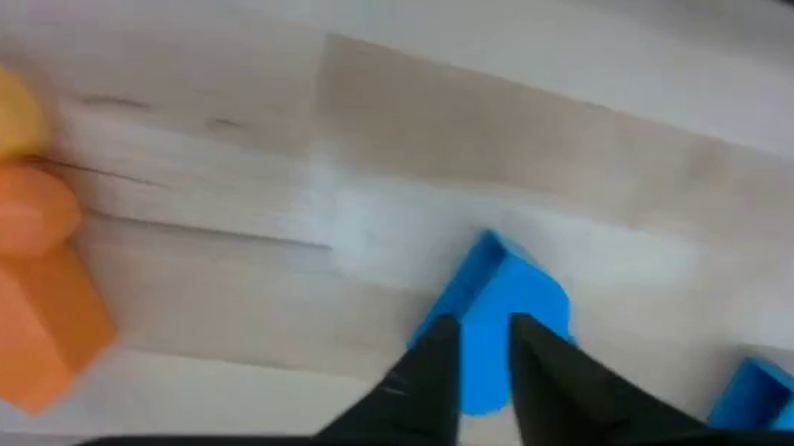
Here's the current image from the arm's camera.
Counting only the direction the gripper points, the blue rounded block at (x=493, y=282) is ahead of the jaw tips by 5.5 cm.
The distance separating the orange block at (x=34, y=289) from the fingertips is 14.3 cm.
